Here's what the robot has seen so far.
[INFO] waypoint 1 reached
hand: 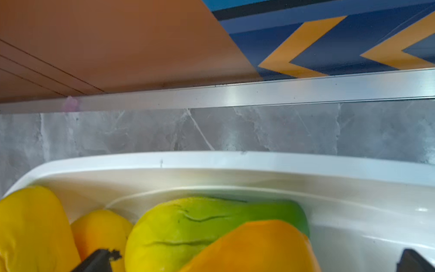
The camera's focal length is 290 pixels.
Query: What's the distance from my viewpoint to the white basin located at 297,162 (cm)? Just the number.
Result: 13
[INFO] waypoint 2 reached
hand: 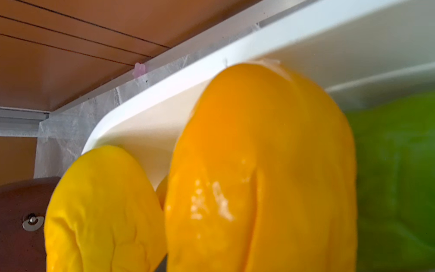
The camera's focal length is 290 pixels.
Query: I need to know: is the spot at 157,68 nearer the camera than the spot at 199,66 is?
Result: no
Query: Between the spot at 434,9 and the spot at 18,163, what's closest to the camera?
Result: spot at 434,9
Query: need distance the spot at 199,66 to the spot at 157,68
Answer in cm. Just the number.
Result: 21
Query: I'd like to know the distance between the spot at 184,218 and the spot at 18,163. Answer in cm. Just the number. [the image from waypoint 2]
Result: 61
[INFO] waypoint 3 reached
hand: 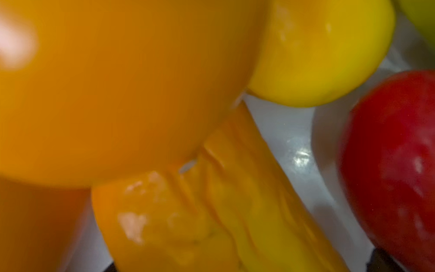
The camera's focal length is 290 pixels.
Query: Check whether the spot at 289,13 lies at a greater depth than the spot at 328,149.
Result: no
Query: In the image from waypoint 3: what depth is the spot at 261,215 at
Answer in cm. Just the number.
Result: 7
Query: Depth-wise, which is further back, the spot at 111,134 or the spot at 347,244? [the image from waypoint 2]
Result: spot at 111,134
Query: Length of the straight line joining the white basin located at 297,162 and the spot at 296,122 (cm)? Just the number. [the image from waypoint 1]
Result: 10
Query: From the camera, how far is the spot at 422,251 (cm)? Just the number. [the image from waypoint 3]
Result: 7
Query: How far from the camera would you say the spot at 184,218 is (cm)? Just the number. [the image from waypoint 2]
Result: 7
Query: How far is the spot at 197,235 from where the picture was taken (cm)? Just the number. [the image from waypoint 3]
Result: 7
